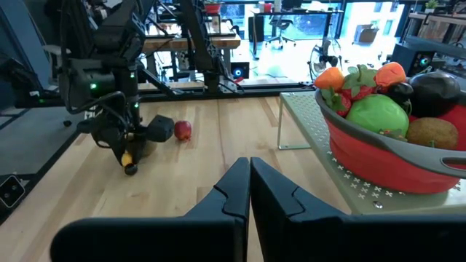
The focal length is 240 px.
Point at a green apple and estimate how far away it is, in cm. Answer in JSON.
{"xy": [377, 113], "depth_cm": 26.0}
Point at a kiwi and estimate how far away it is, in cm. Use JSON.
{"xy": [431, 132], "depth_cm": 25.5}
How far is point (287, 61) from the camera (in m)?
3.563
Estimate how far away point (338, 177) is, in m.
0.281
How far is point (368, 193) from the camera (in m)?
0.256
